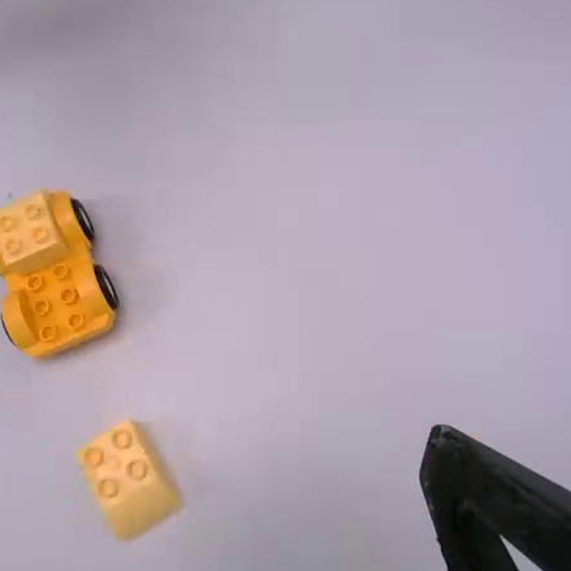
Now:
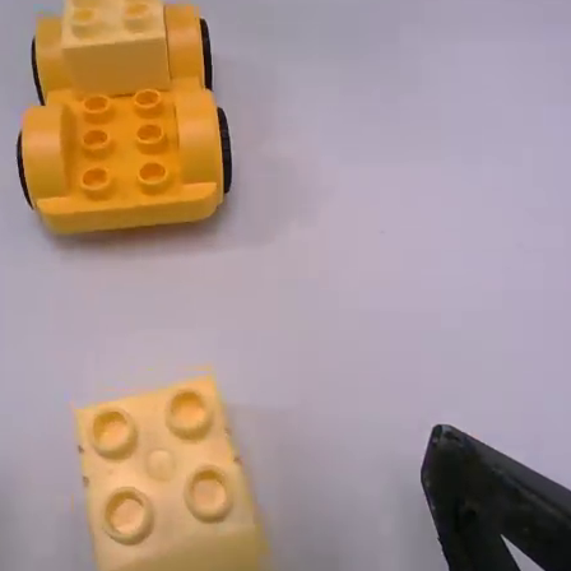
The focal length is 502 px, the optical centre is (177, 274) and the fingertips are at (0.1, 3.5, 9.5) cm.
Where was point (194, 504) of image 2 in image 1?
[131, 474]
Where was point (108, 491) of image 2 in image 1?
[98, 480]
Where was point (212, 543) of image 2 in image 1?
[142, 487]
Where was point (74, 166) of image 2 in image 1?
[35, 326]
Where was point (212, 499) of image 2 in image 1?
[138, 471]
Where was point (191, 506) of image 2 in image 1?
[131, 476]
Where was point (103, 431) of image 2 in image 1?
[90, 457]
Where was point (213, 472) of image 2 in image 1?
[136, 460]
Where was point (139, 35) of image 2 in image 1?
[43, 245]
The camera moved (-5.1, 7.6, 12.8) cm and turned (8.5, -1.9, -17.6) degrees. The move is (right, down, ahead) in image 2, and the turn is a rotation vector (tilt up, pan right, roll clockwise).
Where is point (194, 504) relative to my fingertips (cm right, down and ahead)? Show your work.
Match in image 1: (131, 474)
Lens distortion: small
Without the rotation = (131, 474) rotated by (-8.5, 1.9, 17.6) degrees = (71, 541)
Shift in x = 71 − 194 = -123 px
Pixels from centre = 71 − 177 = -106 px
Depth = (focal length × move right − pixels from centre × move ahead) / shift = (502 × (-5.1) − (-106) × 12.8) / (-123) = (-2560.2 − (-1356.8)) / (-123) = -1203.4 / (-123) = 9.8 cm
Right of the camera = (x − centre x) × depth / focal length = (194 − 177) × 9.8 / 502 = 0.3 cm
Down from the camera = (y − centre y) × depth / focal length = (504 − 274) × 9.8 / 502 = 4.5 cm
From the fingertips = (right, down, depth) − fingertips = (0.3, 4.5, 9.8) − (0.1, 3.5, 9.5) = (0.2, 1.0, 0.3) cm
Between the fingers? maybe
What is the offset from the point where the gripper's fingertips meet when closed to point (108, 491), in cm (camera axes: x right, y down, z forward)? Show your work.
Match in image 1: (98, 480)
Lens distortion: too large to triangulate
Depth ≈ 9.8 cm
Right of the camera = (x − centre x) × depth / focal length = (108 − 177) × 9.8 / 502 = -1.3 cm
Down from the camera = (y − centre y) × depth / focal length = (491 − 274) × 9.8 / 502 = 4.2 cm
From the fingertips = (right, down, depth) − fingertips = (-1.3, 4.2, 9.8) − (0.1, 3.5, 9.5) = (-1.4, 0.7, 0.3) cm
Between the fingers? yes
